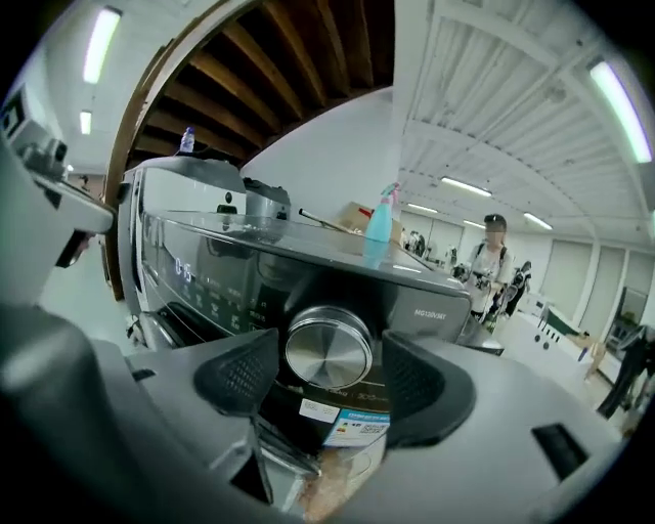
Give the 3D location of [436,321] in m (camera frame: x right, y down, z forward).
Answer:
(0.081, 0.047, 0.097)

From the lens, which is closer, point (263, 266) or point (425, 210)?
point (263, 266)

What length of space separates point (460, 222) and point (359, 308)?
8.315 metres

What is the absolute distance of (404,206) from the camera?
6.042 metres

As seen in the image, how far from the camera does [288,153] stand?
149.0 centimetres

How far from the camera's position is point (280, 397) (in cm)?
13.6

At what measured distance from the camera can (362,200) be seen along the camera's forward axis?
5.207 feet

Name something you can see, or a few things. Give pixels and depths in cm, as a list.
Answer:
- round brushed-metal dial (328, 348): 9.4 cm

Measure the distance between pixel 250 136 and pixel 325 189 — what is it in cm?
102.5

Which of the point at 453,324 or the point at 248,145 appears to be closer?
the point at 453,324

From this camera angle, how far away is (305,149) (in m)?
1.462

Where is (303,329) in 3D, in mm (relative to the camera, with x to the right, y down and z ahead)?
(-16, 46, 95)

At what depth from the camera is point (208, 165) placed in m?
0.497

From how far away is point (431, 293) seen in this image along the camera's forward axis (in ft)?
0.315

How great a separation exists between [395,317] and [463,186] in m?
4.070

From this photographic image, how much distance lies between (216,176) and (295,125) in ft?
4.599

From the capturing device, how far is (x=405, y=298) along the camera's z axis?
99 millimetres

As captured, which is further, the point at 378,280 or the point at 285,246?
the point at 285,246
